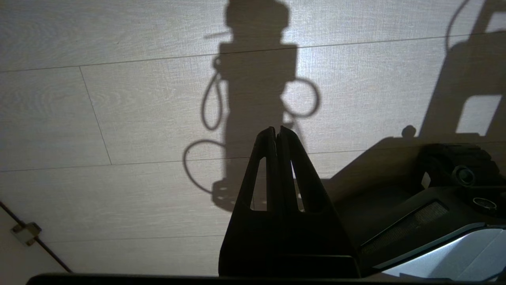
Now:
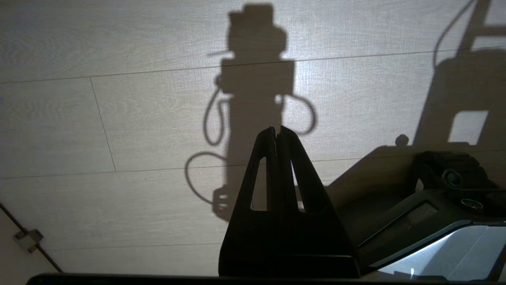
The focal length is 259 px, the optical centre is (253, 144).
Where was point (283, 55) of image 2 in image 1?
[285, 40]
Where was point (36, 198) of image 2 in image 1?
[31, 191]
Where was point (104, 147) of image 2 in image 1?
[98, 139]
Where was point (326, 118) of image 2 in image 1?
[330, 109]
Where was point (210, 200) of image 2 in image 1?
[209, 191]
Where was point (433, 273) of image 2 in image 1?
[441, 275]
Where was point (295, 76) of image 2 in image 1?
[297, 64]
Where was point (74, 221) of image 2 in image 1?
[71, 214]
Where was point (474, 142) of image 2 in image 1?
[484, 133]
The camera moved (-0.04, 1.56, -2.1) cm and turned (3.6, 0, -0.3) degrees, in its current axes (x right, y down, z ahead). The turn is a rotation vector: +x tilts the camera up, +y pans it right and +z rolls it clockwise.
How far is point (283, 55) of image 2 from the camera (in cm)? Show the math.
In image 1: (285, 40)
Lens distortion: small
With the camera's turn undone = (285, 40) rotated by (-3.6, 0, 0.3) degrees = (285, 59)
Parallax in y = 59 - 55 = 4 px, too small to triangulate
Depth ≈ 45.4 cm
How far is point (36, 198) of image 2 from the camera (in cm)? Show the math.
In image 1: (31, 191)
Lens distortion: small
With the camera's turn undone = (31, 191) rotated by (-3.6, 0, 0.3) degrees = (28, 207)
Parallax in y = 207 - 198 = 9 px, too small to triangulate
Depth ≈ 57.7 cm
